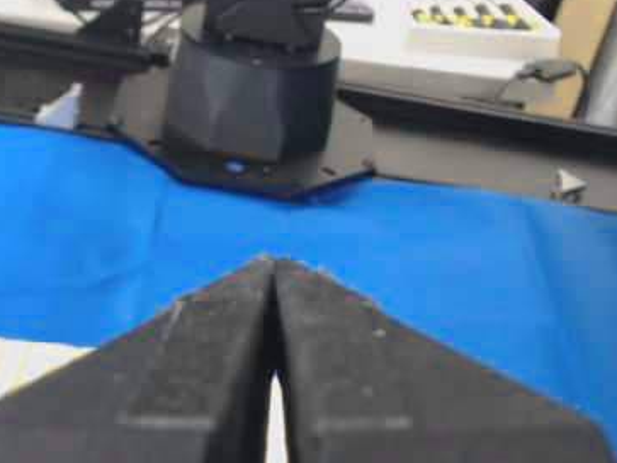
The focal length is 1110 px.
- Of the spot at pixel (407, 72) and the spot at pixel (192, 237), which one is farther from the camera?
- The spot at pixel (407, 72).
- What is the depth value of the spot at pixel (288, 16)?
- 71.9 cm.
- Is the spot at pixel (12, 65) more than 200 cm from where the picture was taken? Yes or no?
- No.
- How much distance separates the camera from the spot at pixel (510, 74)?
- 115.7 cm.
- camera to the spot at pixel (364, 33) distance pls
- 117.1 cm.
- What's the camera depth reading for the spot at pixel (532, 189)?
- 89.4 cm.
